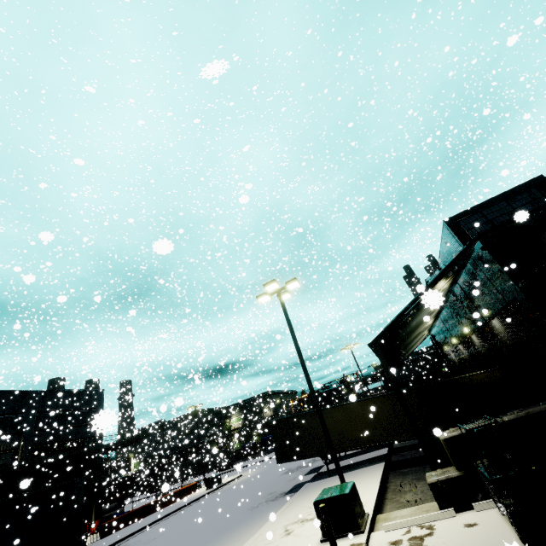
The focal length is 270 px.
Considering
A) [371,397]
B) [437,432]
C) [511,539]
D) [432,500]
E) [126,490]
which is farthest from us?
[126,490]

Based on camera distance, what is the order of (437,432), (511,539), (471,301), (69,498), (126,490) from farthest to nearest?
1. (126,490)
2. (69,498)
3. (471,301)
4. (511,539)
5. (437,432)

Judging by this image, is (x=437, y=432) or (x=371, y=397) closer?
(x=437, y=432)

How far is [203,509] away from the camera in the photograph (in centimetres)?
2277

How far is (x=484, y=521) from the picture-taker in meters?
7.28

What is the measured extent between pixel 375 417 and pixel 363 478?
3.84 m

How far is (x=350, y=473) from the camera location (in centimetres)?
1689

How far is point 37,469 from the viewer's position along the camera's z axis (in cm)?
2800

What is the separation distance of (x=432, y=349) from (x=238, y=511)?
6899 centimetres

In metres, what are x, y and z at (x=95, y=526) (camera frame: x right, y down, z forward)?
(-18.97, 27.19, 29.25)

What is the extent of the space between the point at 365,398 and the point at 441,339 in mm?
14669

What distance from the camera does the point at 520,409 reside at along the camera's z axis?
8836 millimetres

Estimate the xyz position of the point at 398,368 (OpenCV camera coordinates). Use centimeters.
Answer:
(3365, 2544, 7300)

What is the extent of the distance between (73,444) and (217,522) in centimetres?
2240

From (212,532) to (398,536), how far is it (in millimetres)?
12197

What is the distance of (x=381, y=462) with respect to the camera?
1675 centimetres

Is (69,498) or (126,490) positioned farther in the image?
(126,490)

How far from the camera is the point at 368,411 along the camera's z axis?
18.0 m

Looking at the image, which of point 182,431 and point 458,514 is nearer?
point 458,514

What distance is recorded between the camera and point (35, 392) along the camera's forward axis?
30.5 metres

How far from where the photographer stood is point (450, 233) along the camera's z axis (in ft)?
50.1

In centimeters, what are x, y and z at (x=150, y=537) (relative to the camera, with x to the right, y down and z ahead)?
(-858, 1857, 1914)

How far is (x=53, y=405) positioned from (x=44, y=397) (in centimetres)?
132
